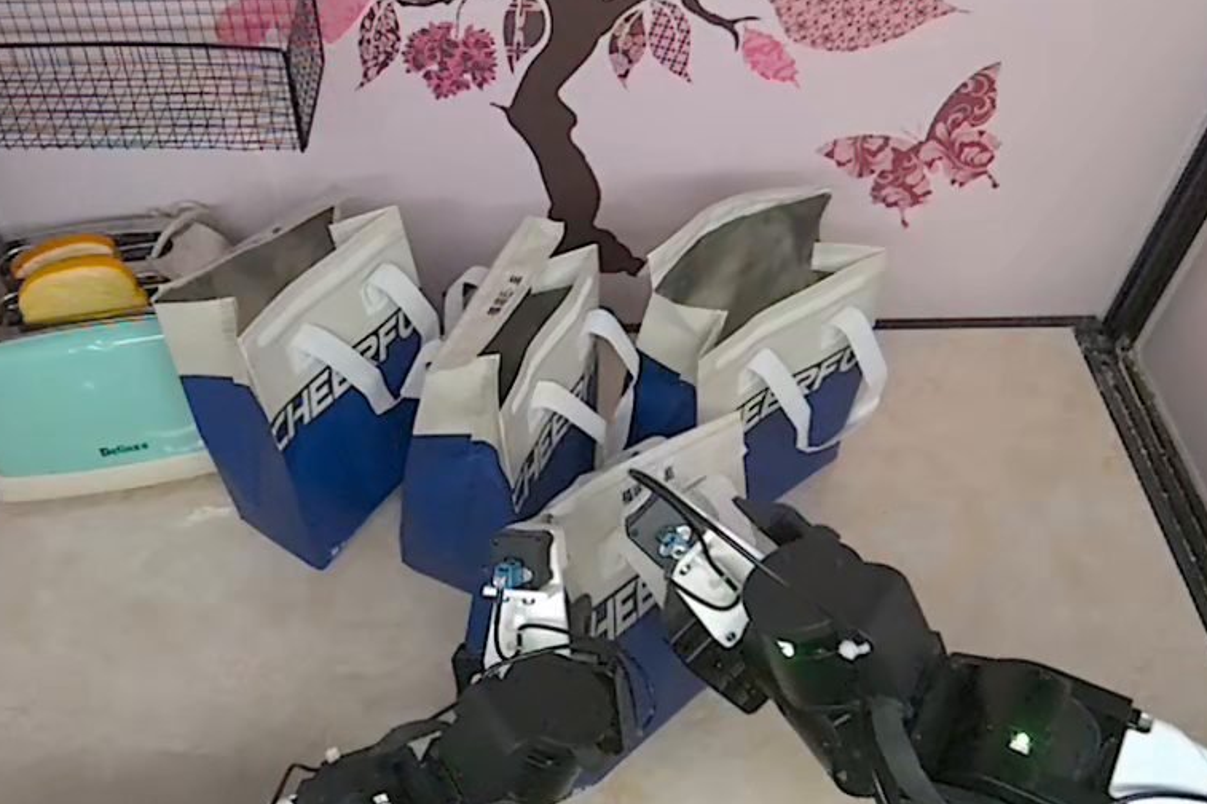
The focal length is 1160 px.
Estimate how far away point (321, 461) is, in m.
0.94
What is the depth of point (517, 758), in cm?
54.7
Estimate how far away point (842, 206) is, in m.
1.17
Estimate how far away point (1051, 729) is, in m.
0.50
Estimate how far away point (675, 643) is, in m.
0.64
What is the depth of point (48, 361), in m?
0.98
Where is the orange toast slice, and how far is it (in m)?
(47, 249), 1.026 m
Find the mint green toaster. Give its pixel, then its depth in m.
(47, 407), 0.997 m
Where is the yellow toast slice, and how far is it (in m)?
(67, 291), 0.997 m
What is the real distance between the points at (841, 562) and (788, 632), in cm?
4.2
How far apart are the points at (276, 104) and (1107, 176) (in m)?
0.81
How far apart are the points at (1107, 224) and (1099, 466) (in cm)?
26.1
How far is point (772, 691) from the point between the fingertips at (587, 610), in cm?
19.9
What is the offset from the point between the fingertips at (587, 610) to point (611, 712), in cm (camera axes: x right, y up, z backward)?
0.1, -2.1, 19.8
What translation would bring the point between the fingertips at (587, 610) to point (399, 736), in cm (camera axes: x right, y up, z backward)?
-10.8, -4.1, 16.6
